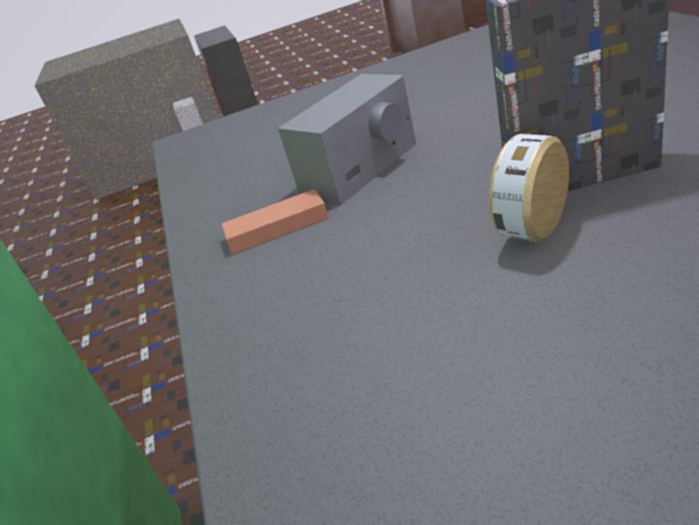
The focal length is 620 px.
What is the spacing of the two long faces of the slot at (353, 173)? Approximately 1 cm
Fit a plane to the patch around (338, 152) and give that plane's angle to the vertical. Approximately 0 deg
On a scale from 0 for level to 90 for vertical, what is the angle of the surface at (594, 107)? Approximately 90 deg
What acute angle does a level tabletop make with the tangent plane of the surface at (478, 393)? Approximately 0 deg
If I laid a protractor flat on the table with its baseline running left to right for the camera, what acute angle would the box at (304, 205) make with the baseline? Approximately 18 deg
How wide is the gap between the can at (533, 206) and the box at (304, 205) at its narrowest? Approximately 19 cm
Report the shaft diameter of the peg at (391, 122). Approximately 4 cm
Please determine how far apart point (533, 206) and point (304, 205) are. Approximately 24 cm
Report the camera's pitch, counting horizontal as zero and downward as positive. Approximately 34 deg
